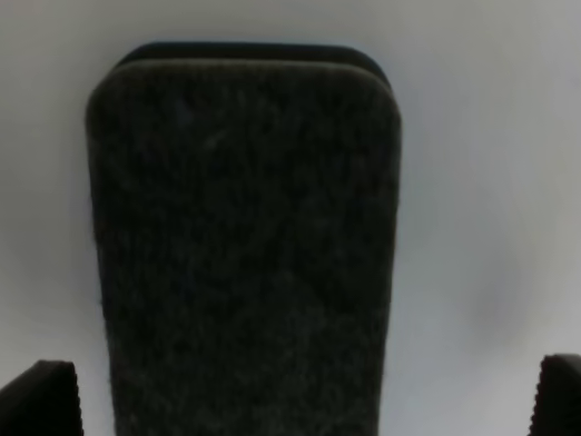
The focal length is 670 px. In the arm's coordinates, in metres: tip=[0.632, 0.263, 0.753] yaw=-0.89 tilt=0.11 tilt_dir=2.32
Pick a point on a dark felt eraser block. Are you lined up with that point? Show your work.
Dark felt eraser block: at (240, 268)
Going straight down, the gripper lands at: (304, 381)
Gap right in the image ≈ -0.010 m
Gap up in the image ≈ 0.027 m
Image right, in the arm's axes = (cos(yaw), sin(yaw)) = (cos(-0.89), sin(-0.89)) = (0.629, -0.777)
Image up, in the arm's axes = (-sin(yaw), cos(yaw)) = (0.777, 0.629)
Move = gap right × image right + gap up × image up = -0.010 × (0.629, -0.777) + 0.027 × (0.777, 0.629) = (0.015, 0.025) m
New position = tip + move = (0.632, 0.263) + (0.015, 0.025) = (0.647, 0.288) m
Length of the move = √(0.015² + 0.025²) = 0.029 m
Lined up (within 0.02 m)? 0.029 ≥ 0.02, so no
